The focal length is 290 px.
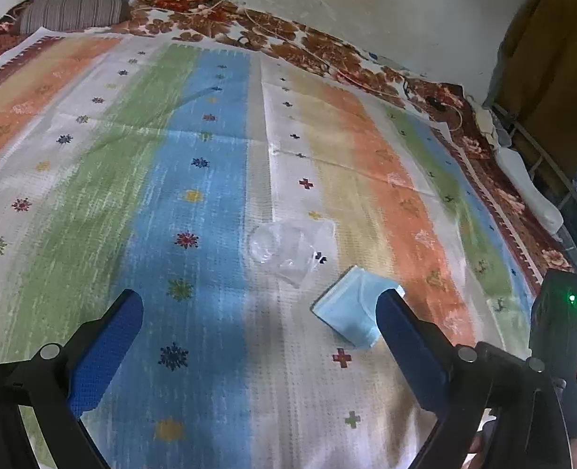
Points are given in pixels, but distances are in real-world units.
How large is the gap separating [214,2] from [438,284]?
1.052 meters

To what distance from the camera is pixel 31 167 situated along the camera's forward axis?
0.230 metres

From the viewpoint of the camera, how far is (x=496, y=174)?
2.692 feet

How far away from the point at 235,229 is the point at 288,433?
0.665 ft

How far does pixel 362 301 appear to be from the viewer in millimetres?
275

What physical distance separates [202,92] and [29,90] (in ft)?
1.098

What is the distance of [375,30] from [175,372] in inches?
46.68

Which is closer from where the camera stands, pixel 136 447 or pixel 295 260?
pixel 136 447

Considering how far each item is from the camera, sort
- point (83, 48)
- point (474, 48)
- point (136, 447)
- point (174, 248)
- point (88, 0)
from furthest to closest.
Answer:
point (474, 48) → point (88, 0) → point (83, 48) → point (174, 248) → point (136, 447)

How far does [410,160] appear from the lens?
0.579m

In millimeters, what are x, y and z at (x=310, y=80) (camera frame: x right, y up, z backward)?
(63, 391, -665)

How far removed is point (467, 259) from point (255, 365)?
0.400 metres

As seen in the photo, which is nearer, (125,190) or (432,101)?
(125,190)

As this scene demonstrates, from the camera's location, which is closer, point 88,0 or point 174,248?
point 174,248

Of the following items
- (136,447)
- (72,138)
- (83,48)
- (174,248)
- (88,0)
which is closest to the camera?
(136,447)

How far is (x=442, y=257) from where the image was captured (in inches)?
15.96

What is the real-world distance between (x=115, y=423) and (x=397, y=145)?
0.670 metres

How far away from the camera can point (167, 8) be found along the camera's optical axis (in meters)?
0.672

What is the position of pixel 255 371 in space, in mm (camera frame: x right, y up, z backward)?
(-24, -109, -210)

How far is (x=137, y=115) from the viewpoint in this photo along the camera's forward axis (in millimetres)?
356

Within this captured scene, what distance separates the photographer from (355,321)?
0.849 feet

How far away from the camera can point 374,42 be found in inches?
35.76

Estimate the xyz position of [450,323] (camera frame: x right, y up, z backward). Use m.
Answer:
(0.215, -0.119, -0.327)
